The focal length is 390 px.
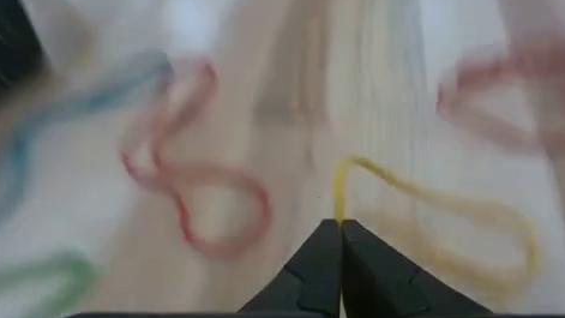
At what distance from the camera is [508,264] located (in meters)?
0.129

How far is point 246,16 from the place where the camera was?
0.903 feet

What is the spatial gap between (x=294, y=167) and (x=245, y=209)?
2.9 centimetres

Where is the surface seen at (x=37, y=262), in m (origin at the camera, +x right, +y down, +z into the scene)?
(-0.105, 0.044, 0.170)

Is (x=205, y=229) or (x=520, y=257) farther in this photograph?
(x=205, y=229)

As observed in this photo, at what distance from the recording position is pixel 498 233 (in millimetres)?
137

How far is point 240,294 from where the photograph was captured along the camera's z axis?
142 millimetres

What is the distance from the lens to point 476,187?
0.497 feet

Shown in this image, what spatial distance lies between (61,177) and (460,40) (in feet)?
0.740

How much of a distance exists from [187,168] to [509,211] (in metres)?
0.140

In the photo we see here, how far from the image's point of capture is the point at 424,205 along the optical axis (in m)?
0.151

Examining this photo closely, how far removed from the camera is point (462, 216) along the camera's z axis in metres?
0.145

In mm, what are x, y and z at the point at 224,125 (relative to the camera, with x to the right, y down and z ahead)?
(-30, -17, 205)

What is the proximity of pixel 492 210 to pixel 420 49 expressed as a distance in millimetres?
109

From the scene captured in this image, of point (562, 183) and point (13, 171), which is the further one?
point (13, 171)

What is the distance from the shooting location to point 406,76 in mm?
203

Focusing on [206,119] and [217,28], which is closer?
[206,119]

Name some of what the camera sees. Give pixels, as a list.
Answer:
- yellow band (444,231)
